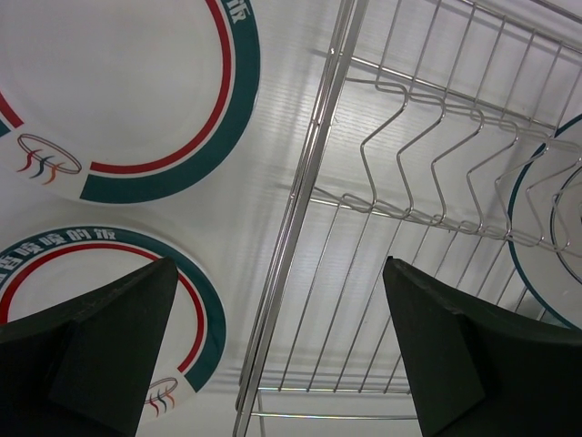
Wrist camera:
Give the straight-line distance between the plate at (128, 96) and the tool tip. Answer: 18.1 cm
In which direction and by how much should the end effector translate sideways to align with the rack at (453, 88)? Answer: right by 14.4 cm
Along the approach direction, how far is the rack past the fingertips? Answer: 19.7 cm
